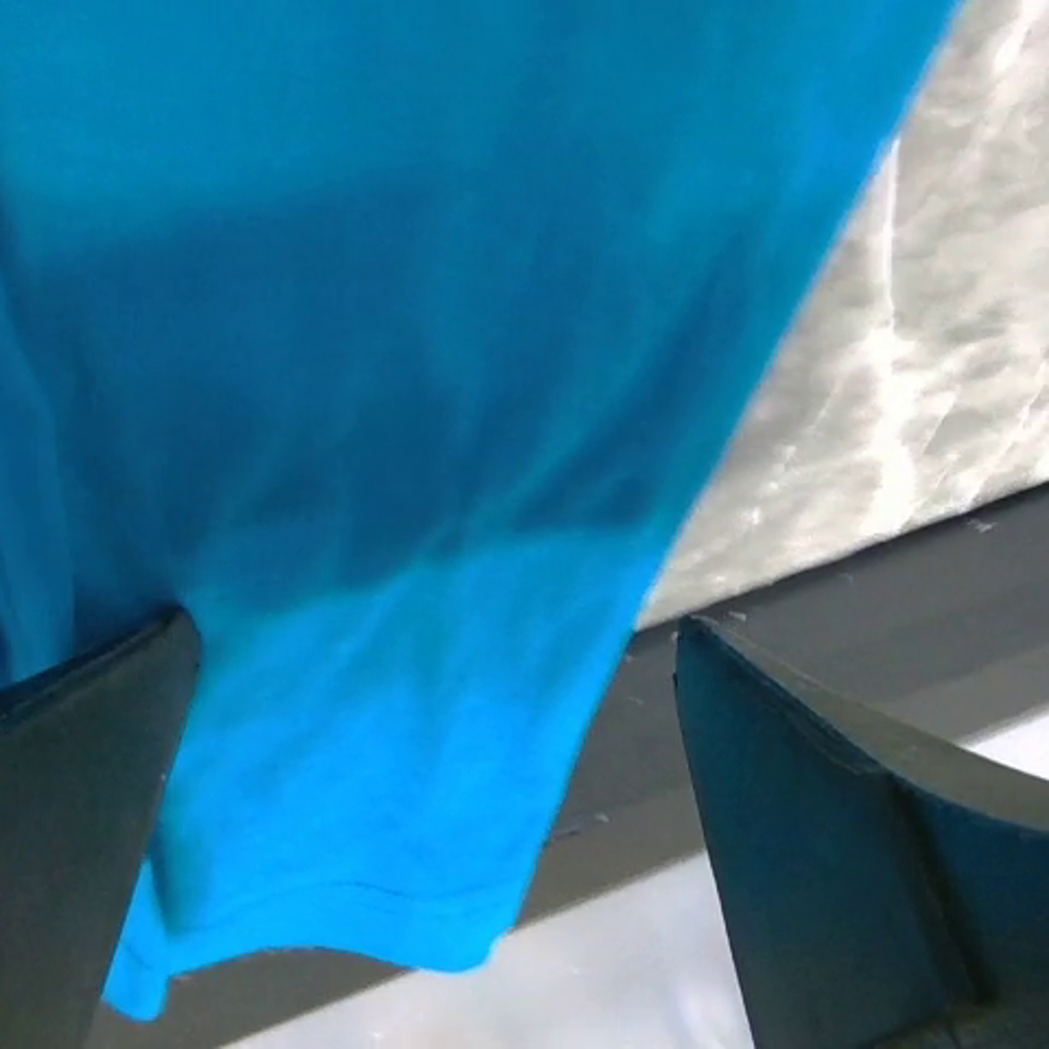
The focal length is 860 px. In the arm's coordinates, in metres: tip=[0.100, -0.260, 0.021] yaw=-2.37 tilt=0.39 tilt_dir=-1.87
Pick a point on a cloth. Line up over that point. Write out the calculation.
Cloth: at (339, 326)
Where the gripper would land: (408, 591)
Error right in the picture ≈ -0.009 m
Error up in the picture ≈ 0.054 m
Picture right, in the arm's axes = (cos(yaw), sin(yaw)) = (cos(-2.37), sin(-2.37)) = (-0.717, -0.697)
Picture up, in the arm's axes = (-sin(yaw), cos(yaw)) = (0.697, -0.717)
Move = error right × picture right + error up × picture up = -0.009 × (-0.717, -0.697) + 0.054 × (0.697, -0.717) = (0.044, -0.032) m
New position = tip + move = (0.100, -0.260) + (0.044, -0.032) = (0.144, -0.292) m
Length of the move = √(0.044² + (-0.032)²) = 0.054 m
Lined up before the move (within 0.02 m)? 0.054 ≥ 0.02, so no
